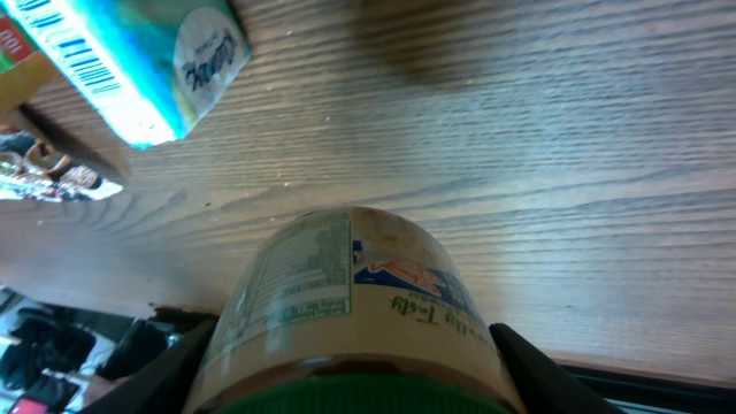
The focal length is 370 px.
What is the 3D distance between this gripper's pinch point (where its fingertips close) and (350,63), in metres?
0.095

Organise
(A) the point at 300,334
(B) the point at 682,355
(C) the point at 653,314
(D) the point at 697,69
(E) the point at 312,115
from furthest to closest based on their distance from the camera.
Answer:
1. (B) the point at 682,355
2. (C) the point at 653,314
3. (E) the point at 312,115
4. (D) the point at 697,69
5. (A) the point at 300,334

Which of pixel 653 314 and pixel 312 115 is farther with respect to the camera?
pixel 653 314

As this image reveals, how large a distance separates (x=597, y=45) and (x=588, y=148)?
40 mm

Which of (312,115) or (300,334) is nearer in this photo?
(300,334)

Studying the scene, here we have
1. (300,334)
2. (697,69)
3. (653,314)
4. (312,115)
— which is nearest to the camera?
(300,334)

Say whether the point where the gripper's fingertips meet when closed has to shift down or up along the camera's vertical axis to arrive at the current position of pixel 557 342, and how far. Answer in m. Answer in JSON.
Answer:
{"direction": "down", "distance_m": 0.059}

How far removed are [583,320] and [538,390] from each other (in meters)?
0.190

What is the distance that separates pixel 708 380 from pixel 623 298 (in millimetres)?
120

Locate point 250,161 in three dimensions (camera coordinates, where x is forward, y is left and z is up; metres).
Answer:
(0.194, 0.060, 0.023)

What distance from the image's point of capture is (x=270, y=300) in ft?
0.252

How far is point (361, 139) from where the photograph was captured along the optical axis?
16.2cm

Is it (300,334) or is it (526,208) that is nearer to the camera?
(300,334)

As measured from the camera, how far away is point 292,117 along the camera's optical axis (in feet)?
0.534

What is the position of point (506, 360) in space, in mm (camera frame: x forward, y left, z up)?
(78, -30, -32)

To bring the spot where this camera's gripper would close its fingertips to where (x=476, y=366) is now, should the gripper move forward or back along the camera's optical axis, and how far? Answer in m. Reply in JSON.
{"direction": "back", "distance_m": 0.028}

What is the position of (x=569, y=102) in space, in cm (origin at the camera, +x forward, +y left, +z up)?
(12.4, -6.8, 3.4)

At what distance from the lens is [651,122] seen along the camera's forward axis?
121 mm

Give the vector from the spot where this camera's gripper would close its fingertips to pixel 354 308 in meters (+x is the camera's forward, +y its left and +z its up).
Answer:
(-0.025, 0.002, 0.015)

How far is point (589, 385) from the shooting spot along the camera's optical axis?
0.270 metres

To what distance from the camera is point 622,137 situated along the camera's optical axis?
128 mm

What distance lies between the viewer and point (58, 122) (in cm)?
21.5

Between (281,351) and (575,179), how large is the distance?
0.133 metres

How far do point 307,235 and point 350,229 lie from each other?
0.43 inches

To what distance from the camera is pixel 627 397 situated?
0.263 meters

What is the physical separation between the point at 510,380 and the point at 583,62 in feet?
0.315

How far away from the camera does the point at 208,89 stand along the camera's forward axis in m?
0.117
